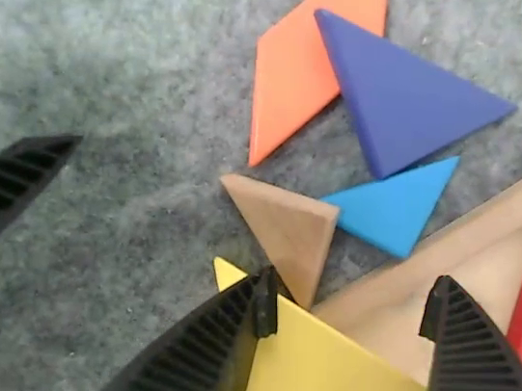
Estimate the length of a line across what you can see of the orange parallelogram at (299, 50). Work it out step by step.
Physical size ≈ 2.8 cm
Edge pixels: (276, 23), (338, 96)
Size in pixels = √((338 − 276)² + (96 − 23)²) = 96 px
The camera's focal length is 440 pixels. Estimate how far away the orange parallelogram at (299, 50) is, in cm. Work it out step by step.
Depth = focal length × physical size / size in pixels = 440 × 2.8 / 96 = 12.8 cm
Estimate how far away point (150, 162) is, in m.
0.13
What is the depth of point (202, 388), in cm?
8.3
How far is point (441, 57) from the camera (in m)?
0.14
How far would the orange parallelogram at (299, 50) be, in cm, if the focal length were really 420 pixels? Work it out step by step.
Depth = focal length × physical size / size in pixels = 420 × 2.8 / 96 = 12.2 cm
